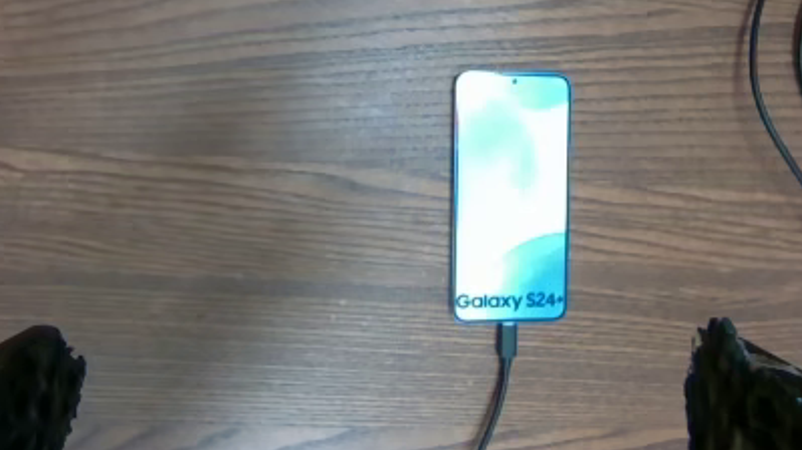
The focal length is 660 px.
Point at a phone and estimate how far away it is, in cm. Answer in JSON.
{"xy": [513, 105], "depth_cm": 41.5}
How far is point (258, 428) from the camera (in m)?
0.401
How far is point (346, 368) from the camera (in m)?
0.409
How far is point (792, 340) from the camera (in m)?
0.454
